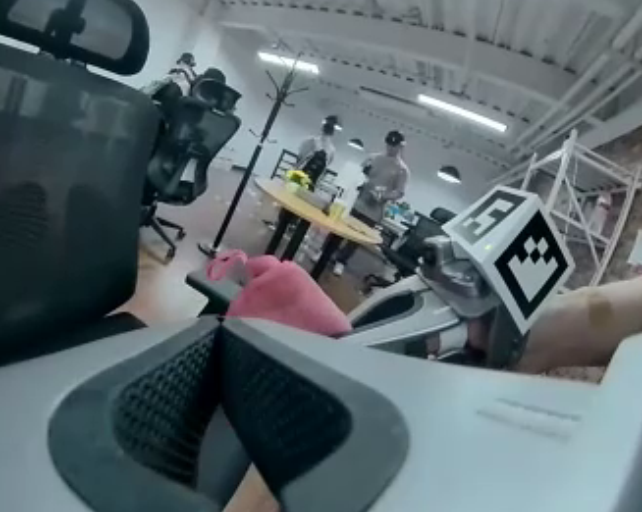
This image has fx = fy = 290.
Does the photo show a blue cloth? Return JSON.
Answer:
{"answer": false}
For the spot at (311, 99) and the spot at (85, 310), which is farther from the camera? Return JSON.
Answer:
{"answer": "spot at (311, 99)"}
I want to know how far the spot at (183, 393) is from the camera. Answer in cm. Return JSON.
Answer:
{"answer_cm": 8.8}
